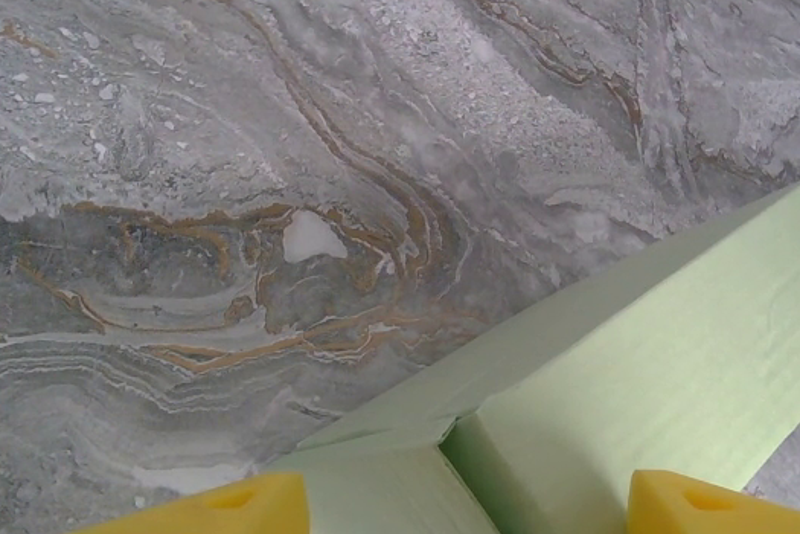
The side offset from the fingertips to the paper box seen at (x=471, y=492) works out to 0.1 cm right.
